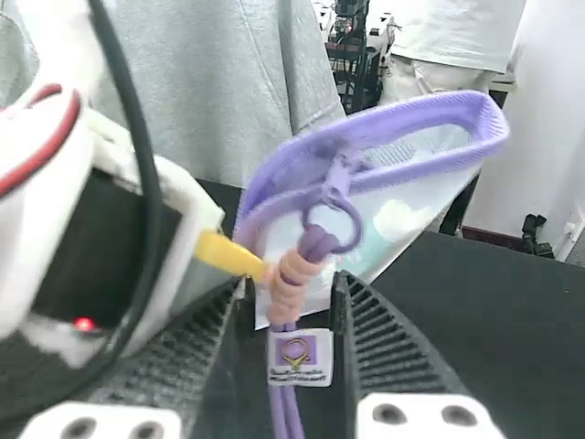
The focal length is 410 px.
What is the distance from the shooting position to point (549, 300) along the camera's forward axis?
13.76 inches

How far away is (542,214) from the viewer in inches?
63.40

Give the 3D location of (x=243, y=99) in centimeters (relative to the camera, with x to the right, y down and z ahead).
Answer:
(-5.2, -14.0, 50.0)

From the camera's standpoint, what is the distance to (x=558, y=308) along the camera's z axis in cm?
34.1

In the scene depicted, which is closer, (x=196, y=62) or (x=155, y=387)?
(x=155, y=387)

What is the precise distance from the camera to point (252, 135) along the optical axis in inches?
20.20

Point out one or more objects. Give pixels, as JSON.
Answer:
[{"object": "zip pull ring", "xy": [329, 229]}, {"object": "pouch", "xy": [402, 179]}, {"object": "small tag", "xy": [297, 357]}]

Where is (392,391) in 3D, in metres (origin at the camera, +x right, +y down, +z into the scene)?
(0.021, 0.035, 0.083)

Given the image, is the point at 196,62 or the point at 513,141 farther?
the point at 513,141

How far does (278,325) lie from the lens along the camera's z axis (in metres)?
0.132

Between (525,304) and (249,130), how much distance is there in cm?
34.6

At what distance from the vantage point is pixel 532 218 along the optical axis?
1.617 metres

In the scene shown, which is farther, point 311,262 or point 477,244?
point 477,244

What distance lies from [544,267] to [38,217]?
1.386 ft

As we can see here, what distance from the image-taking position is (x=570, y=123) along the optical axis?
1.443 meters

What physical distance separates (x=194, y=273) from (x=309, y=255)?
3.7 centimetres

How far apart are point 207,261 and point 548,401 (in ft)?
0.882

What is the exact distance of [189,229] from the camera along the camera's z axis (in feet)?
0.351
